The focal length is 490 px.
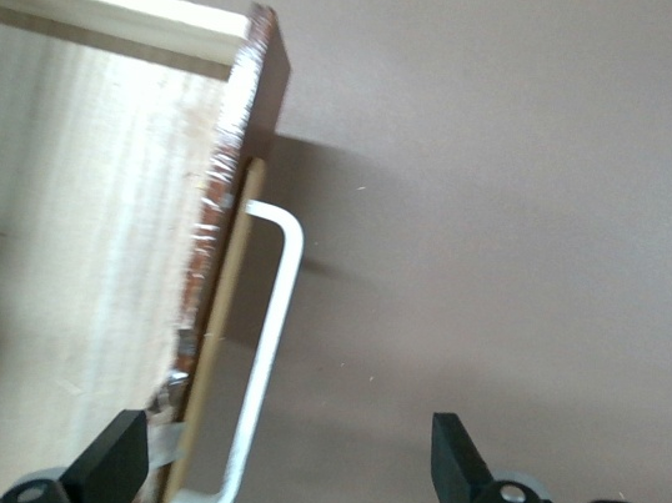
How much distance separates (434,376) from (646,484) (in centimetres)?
18.1

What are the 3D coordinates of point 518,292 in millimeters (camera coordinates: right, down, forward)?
(142, 32, 379)

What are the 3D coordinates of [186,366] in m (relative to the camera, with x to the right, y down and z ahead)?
(-0.069, 0.053, 0.221)

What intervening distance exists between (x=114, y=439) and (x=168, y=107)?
0.20 meters

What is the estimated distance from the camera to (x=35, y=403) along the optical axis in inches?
11.00

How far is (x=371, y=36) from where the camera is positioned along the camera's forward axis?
37.9 cm

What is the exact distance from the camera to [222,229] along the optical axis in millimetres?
212

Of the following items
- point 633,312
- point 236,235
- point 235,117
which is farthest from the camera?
point 633,312

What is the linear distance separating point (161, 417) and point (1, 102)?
0.651 feet

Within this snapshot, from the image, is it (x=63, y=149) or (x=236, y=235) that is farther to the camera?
(x=63, y=149)

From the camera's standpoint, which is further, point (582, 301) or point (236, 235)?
point (582, 301)

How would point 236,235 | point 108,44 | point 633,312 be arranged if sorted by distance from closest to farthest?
1. point 236,235
2. point 108,44
3. point 633,312

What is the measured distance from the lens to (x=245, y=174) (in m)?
0.23

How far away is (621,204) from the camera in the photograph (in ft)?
1.22

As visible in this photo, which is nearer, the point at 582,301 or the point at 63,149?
the point at 63,149

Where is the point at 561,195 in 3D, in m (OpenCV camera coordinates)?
(0.173, -0.043, 0.375)

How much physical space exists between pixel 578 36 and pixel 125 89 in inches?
12.98

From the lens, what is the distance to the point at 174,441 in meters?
0.22

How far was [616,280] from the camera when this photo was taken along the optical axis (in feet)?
1.23

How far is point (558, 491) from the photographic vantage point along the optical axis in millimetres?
383

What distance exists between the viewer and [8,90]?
0.861 feet

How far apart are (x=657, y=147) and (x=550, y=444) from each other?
24.3 centimetres
